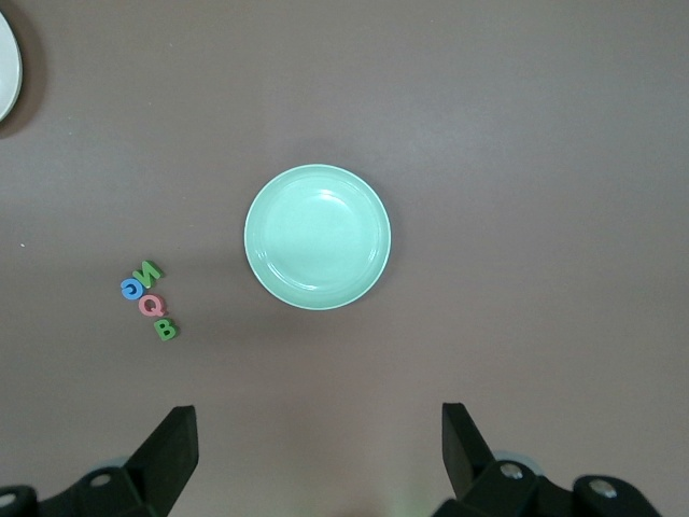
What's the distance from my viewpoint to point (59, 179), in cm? ~57.8 centimeters
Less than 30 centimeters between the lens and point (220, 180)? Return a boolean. false
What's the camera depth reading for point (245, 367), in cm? ~62.2 centimeters
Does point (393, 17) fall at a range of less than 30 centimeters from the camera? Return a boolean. false
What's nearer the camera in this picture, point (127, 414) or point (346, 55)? point (346, 55)
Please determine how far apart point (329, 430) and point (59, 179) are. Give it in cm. ~53.4 centimeters
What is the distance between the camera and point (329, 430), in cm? ~63.7 centimeters
